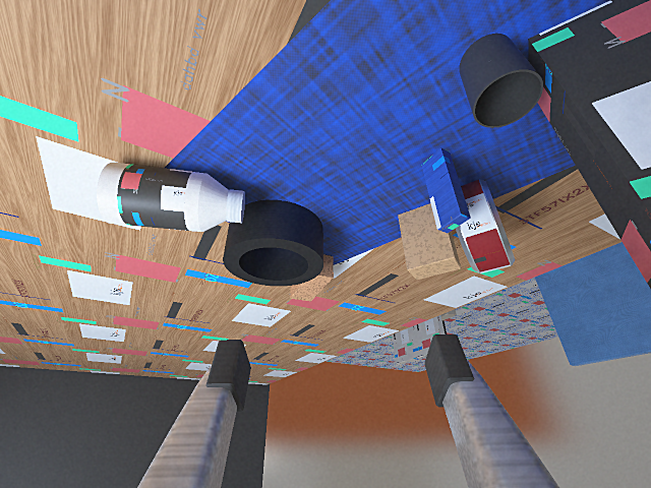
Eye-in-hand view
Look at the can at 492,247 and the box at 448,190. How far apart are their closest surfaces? 0.016 metres
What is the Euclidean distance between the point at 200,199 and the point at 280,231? 0.079 metres
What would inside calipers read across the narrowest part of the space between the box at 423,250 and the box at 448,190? 0.050 metres
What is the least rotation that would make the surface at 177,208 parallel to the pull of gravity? 54 deg
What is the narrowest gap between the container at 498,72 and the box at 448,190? 0.055 metres
